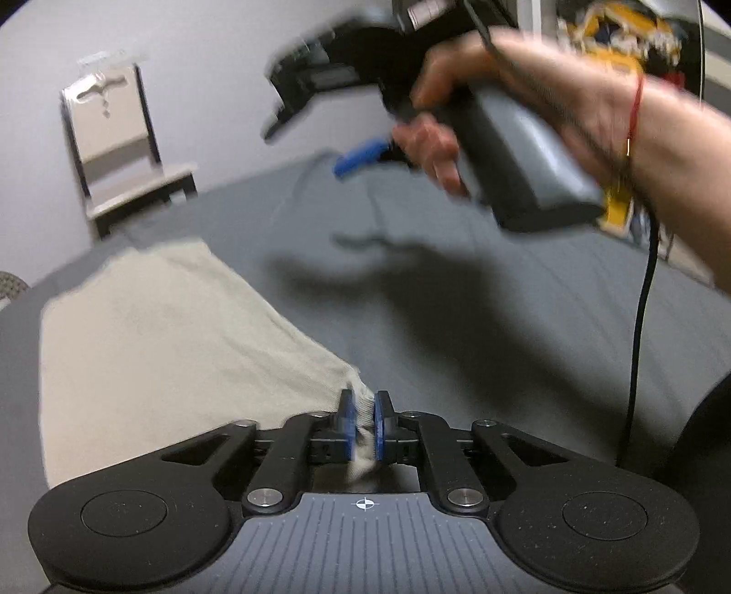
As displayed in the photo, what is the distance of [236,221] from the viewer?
335 millimetres

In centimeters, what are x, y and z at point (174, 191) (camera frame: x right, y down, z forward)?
(-66.1, -43.9, 103.3)

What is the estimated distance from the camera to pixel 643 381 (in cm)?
16.7

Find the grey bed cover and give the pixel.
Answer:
(480, 320)

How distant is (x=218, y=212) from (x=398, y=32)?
30.0 centimetres

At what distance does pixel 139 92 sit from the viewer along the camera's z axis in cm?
96.8

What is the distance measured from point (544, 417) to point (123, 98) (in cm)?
162.8

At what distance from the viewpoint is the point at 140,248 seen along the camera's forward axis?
0.313 meters

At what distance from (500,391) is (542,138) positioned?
130mm

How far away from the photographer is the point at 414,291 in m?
0.239

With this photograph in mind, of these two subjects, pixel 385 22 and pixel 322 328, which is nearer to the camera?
pixel 385 22

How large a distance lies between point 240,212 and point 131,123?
1264mm

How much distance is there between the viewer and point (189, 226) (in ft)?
1.110

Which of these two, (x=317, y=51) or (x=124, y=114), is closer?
(x=317, y=51)

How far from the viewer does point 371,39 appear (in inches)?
5.31

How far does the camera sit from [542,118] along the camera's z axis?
11.7cm

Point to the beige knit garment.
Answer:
(173, 347)

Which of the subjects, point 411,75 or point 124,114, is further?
point 124,114

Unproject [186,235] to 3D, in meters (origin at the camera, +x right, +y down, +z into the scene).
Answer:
(-0.185, -0.084, 0.323)
